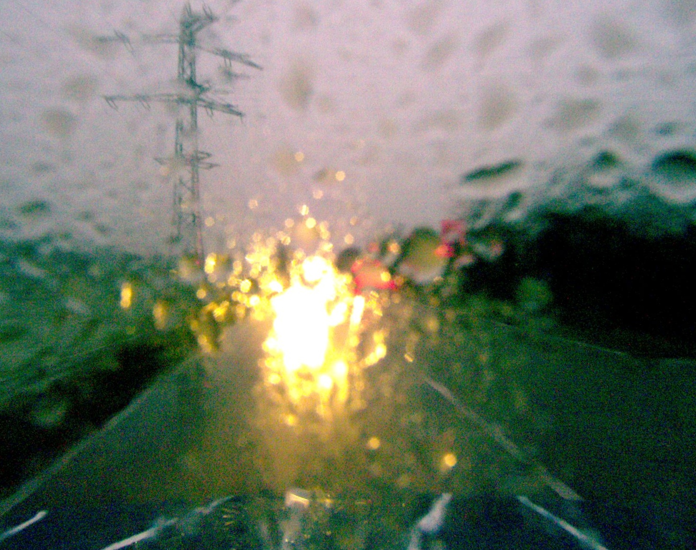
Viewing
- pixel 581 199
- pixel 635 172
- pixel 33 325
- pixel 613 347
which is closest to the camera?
pixel 613 347

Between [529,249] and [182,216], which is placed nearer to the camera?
[529,249]

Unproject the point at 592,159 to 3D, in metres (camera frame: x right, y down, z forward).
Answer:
(9.51, -4.58, 18.44)

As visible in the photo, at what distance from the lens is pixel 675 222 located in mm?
17125

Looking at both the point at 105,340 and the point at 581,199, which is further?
the point at 105,340

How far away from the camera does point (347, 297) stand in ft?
98.3

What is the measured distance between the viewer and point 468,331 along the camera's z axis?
1238 cm

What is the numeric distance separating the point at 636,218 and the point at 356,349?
1312 cm

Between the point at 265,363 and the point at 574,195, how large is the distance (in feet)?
55.0

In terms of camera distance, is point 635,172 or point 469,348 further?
point 635,172

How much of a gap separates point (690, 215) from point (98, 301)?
6744cm

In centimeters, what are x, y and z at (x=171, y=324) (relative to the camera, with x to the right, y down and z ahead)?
(-1388, 383, 3225)

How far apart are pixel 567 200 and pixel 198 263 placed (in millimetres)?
34492

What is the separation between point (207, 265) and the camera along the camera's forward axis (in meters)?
43.8

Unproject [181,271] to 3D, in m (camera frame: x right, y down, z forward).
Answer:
(-17.68, -0.30, 43.51)

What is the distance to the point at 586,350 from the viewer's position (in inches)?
370

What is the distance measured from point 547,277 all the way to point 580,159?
189 inches

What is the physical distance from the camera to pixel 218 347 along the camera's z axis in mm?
10159

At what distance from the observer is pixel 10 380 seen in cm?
1504

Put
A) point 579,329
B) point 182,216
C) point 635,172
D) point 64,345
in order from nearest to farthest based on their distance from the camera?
point 579,329 → point 635,172 → point 64,345 → point 182,216

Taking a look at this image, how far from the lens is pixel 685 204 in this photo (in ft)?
57.3

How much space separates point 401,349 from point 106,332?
2731cm

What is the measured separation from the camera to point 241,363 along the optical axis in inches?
312
